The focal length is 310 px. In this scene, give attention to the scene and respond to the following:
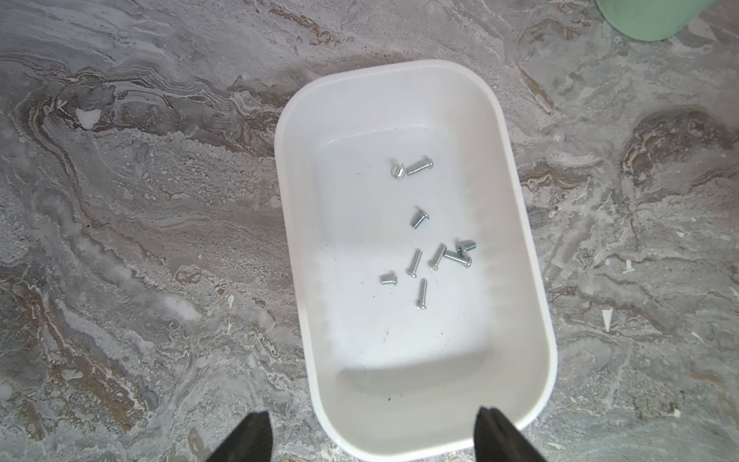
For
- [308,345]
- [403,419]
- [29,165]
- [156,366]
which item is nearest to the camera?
[308,345]

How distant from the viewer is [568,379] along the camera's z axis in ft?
0.849

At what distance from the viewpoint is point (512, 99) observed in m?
0.293

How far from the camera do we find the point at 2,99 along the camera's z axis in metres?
0.278

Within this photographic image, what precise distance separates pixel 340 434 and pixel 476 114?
0.754 feet

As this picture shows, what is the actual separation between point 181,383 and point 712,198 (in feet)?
1.600

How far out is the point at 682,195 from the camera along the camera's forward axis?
28.6 centimetres

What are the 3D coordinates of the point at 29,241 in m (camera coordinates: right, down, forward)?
(-0.280, 0.009, 0.261)

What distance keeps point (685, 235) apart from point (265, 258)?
374 mm

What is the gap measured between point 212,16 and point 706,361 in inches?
20.62

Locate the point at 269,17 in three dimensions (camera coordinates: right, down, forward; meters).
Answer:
(-0.092, -0.184, 0.298)

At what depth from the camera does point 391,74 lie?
227 mm

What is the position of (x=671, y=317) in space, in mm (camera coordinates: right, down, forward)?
(264, 71, 269)

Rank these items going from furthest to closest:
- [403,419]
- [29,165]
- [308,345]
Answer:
[29,165] > [403,419] > [308,345]

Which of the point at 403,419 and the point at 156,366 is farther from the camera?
the point at 156,366

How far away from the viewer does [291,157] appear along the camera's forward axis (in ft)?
0.748

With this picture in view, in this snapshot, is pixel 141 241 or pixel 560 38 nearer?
pixel 141 241

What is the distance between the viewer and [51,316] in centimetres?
25.3

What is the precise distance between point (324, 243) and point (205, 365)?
0.431 feet

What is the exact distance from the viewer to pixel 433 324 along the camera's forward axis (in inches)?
10.20

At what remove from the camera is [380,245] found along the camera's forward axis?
0.876 feet

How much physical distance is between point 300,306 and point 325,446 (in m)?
0.126
